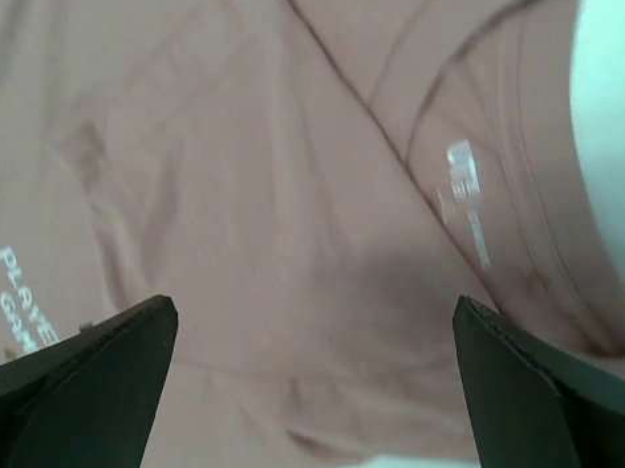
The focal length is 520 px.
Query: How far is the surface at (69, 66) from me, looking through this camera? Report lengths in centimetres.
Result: 27.7
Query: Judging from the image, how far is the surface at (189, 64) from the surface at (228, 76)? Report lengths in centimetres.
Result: 2.2
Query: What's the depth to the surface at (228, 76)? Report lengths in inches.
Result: 9.6
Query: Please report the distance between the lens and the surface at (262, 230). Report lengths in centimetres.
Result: 26.0
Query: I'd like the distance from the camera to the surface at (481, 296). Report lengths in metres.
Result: 0.226
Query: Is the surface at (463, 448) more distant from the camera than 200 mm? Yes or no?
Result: yes
